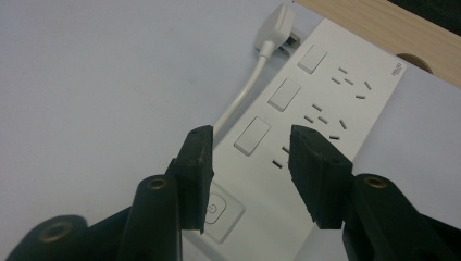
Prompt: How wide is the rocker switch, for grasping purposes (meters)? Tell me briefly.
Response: 0.013 meters or so.

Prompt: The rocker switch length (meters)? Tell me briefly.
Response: Maybe 0.029 meters.

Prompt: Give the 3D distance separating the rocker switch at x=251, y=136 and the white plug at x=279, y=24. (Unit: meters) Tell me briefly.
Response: Approximately 0.100 meters.

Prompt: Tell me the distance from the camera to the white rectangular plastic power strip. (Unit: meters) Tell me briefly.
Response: Close to 0.182 meters.

